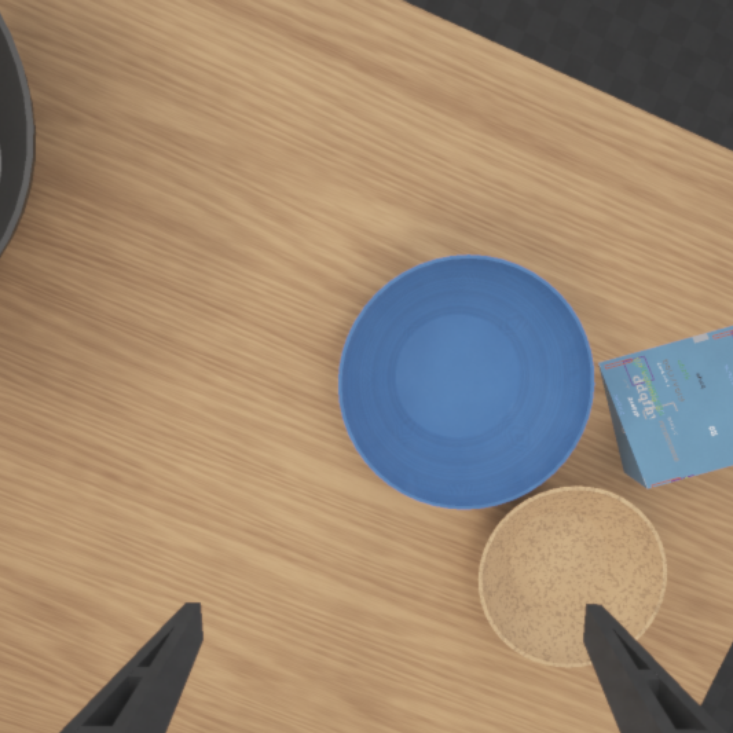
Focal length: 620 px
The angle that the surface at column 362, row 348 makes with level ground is 51 deg.
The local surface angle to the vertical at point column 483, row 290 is 48 deg.
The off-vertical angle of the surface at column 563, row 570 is 90 deg.
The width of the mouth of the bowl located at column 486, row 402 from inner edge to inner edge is 14 centimetres.
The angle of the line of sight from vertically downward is 6 deg.
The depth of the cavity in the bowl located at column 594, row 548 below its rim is 3 centimetres.
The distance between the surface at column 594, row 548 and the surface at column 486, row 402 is 12 centimetres.
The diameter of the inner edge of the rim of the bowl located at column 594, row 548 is 11 centimetres.
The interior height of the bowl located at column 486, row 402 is 4 centimetres.
